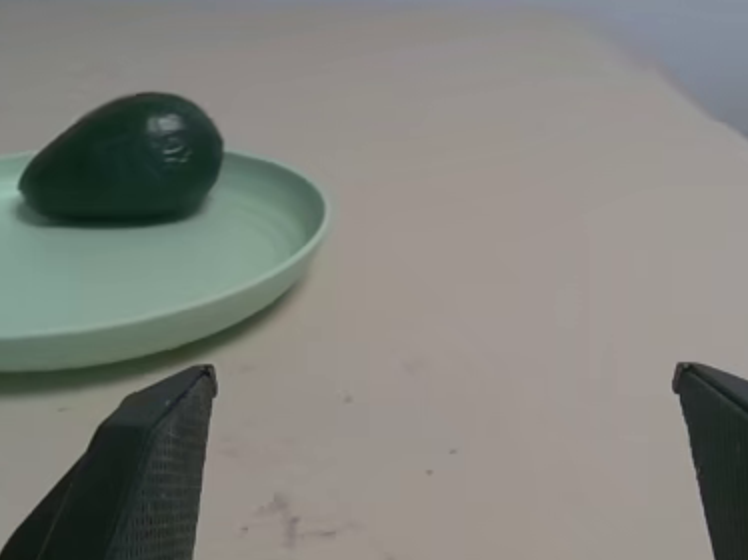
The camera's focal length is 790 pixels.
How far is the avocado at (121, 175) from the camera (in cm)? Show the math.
Physical size ≈ 5.4 cm
Edges: (116, 98), (125, 224)
Size in pixels = √((125 - 116)² + (224 - 98)²) = 126 px
Depth = focal length × physical size / size in pixels = 790 × 5.4 / 126 = 33.9 cm
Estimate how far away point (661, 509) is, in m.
0.22
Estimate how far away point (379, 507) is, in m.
0.21
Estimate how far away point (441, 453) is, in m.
0.23
